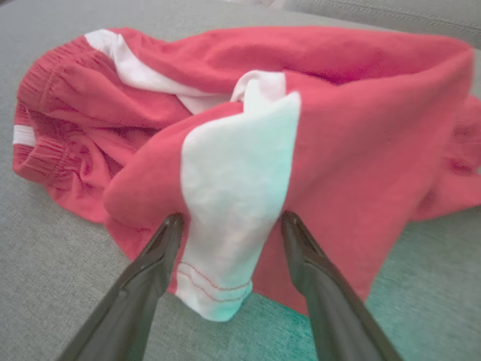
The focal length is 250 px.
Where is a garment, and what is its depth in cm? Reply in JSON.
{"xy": [332, 125], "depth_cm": 8.9}
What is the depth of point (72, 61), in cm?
12.9
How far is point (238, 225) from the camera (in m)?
0.09
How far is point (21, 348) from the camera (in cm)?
12.0
